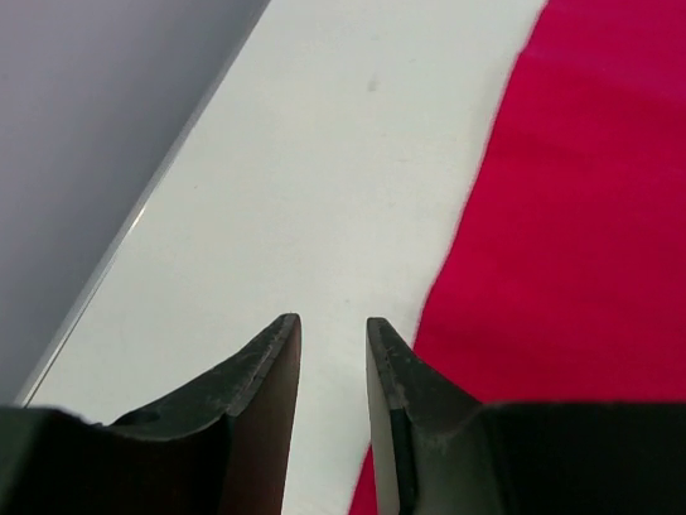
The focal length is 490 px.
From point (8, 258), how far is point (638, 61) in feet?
1.129

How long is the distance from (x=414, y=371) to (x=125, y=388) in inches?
8.11

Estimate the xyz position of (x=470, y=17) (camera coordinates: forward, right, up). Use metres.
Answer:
(0.266, 0.069, 0.129)

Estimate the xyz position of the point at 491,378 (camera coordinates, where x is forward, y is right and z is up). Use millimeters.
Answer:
(192, 59, -48)

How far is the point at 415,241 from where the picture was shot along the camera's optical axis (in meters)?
0.229

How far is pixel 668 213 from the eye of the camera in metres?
0.188

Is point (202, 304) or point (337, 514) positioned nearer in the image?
point (337, 514)

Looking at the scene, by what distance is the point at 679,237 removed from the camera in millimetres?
184

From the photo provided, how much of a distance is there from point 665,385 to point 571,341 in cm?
3.4

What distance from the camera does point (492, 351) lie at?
0.641ft

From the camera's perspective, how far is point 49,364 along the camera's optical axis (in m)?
0.276

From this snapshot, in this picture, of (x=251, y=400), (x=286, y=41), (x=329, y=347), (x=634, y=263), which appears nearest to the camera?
(x=251, y=400)

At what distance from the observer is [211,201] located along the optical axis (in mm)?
281

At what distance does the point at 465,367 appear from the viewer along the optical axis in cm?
19.7

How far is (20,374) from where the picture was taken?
0.310 metres

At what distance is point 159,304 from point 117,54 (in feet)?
0.529

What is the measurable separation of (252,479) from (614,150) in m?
0.195

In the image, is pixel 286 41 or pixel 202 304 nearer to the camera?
pixel 202 304

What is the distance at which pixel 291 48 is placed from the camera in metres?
0.304

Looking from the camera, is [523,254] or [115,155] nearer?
[523,254]

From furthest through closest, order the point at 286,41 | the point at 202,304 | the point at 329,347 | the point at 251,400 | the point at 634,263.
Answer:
the point at 286,41
the point at 202,304
the point at 329,347
the point at 634,263
the point at 251,400

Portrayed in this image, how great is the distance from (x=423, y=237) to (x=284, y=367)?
12.5 centimetres

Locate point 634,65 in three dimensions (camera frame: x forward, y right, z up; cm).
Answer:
(21.3, 12.7, 8.4)
